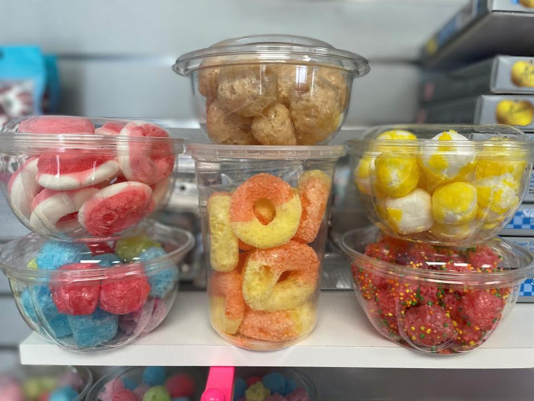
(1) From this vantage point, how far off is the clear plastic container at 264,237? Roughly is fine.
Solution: About 31 cm.
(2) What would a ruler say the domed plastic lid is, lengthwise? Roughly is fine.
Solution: About 13 cm.
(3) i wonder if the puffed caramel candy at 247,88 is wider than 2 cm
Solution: Yep.
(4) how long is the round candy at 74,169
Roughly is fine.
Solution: About 6 cm.
